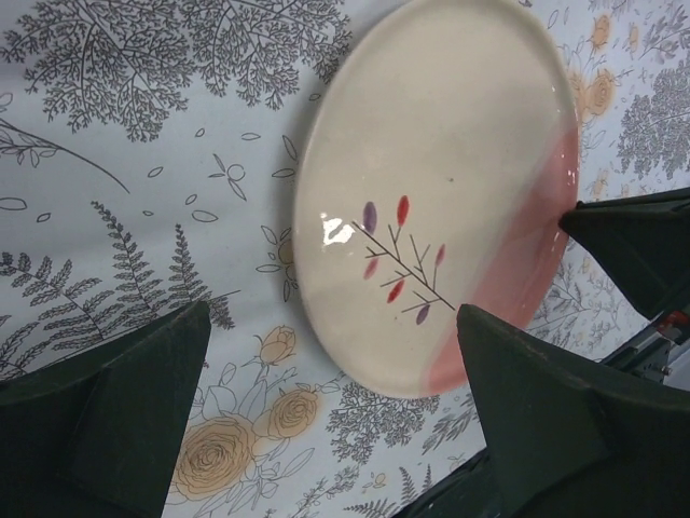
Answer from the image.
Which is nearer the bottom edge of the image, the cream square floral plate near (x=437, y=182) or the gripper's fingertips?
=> The gripper's fingertips are closer to the bottom edge than the cream square floral plate near (x=437, y=182).
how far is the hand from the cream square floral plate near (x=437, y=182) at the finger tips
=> 11.3 centimetres from the fingertips.
